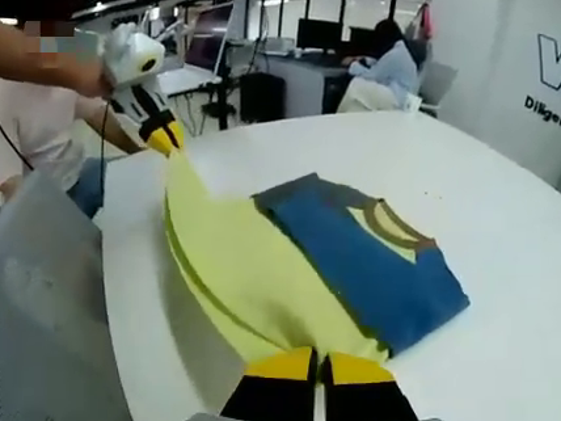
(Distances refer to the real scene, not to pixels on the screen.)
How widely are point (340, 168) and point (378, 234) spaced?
0.213m

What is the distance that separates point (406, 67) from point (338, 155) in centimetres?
169.5

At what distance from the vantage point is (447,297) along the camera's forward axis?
302mm

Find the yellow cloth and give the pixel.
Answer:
(231, 270)

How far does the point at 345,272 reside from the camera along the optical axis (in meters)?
0.341

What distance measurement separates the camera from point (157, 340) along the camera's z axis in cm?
26.4

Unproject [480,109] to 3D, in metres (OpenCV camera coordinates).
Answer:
(1.736, -0.934, 1.876)

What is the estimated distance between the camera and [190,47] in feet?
2.863

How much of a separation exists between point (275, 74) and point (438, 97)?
1592mm

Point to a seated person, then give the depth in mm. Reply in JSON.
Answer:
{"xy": [395, 59], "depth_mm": 1739}

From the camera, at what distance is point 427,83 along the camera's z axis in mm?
1876

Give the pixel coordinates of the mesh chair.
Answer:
[34,341]

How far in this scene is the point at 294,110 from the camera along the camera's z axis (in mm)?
2556

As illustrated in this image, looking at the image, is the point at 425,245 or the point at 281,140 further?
the point at 281,140

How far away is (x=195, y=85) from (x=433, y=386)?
0.834m

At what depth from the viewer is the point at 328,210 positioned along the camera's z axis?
1.460ft

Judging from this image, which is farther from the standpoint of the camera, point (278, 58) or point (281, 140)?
point (278, 58)

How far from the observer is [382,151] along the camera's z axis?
663mm

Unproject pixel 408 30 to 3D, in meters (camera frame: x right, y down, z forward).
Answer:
(1.146, -1.733, 2.022)

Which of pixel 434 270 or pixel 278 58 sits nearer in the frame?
pixel 434 270
